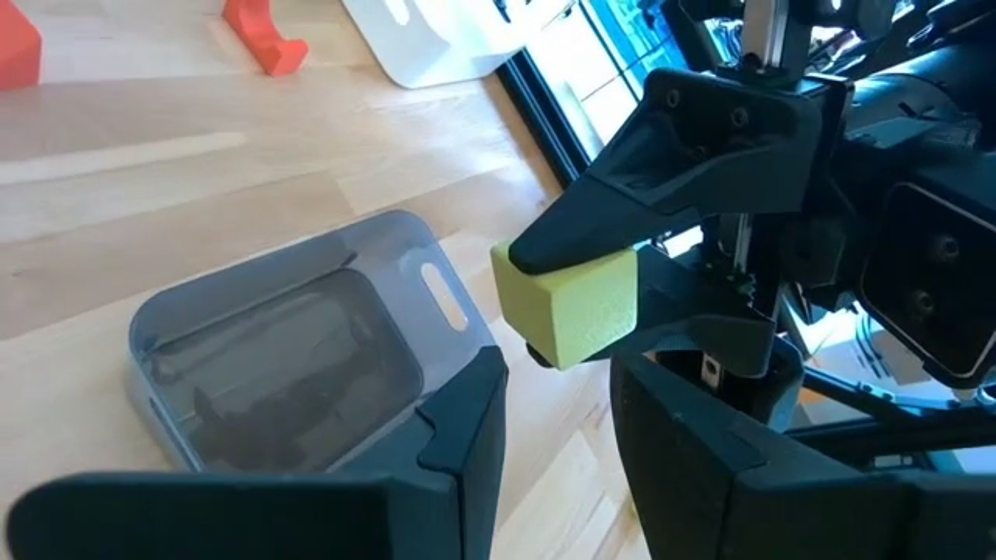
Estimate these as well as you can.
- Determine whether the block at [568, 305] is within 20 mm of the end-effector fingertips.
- no
